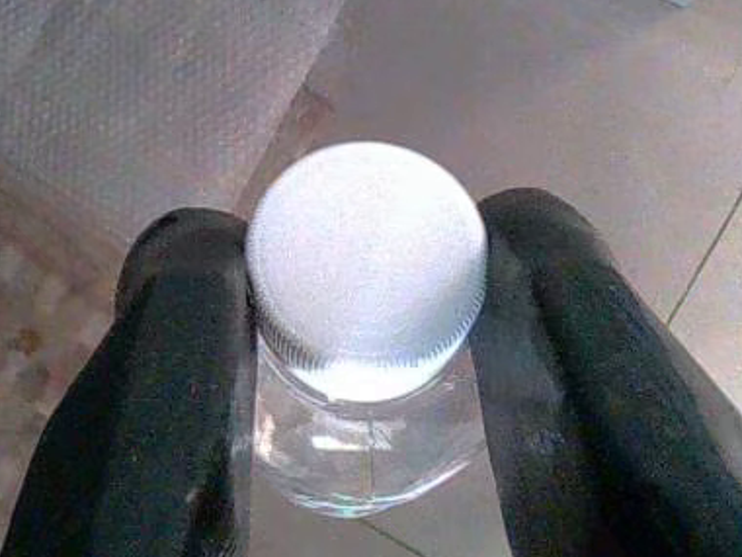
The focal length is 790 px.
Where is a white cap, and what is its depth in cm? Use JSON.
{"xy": [368, 239], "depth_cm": 8.9}
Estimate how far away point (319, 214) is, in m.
0.090
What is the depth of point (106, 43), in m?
0.714
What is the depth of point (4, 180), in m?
0.739
